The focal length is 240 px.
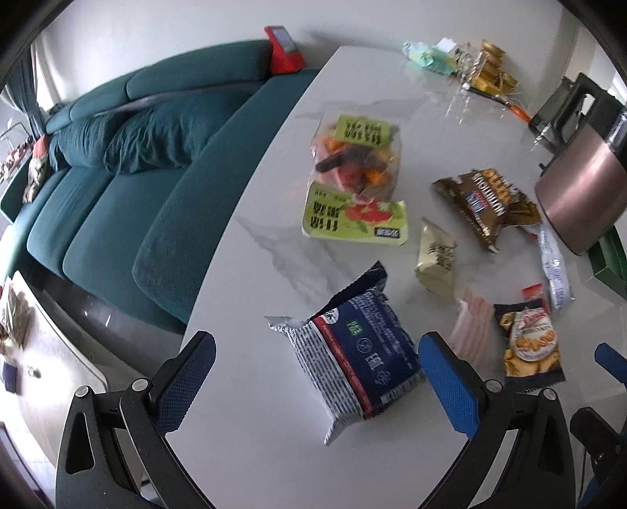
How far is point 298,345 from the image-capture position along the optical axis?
0.365ft

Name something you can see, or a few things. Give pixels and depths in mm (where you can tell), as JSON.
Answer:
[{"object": "plain pale wall", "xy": [176, 27]}, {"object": "white marble-veined tabletop", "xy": [274, 450], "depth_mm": 111}, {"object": "teal sofa", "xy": [118, 188], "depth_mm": 703}]

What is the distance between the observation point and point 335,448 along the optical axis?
0.113 metres

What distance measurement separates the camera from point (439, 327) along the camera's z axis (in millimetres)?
150

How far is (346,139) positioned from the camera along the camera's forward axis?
0.488 ft

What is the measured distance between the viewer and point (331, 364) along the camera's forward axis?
0.343 feet

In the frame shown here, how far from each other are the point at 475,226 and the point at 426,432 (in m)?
0.173

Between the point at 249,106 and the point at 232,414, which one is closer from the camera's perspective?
the point at 232,414

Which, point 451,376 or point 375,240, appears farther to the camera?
point 375,240

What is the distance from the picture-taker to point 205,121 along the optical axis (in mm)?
636

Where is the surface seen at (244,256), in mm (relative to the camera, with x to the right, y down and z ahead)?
(-51, -5, 169)

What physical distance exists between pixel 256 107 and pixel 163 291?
0.485m

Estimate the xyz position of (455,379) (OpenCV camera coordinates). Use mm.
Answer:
(51, 42, 68)

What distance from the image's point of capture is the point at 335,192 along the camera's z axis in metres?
0.156

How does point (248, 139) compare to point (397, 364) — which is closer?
point (397, 364)

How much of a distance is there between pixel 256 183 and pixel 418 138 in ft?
0.704

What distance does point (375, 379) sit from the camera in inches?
3.98

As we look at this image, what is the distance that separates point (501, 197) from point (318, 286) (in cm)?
18.3
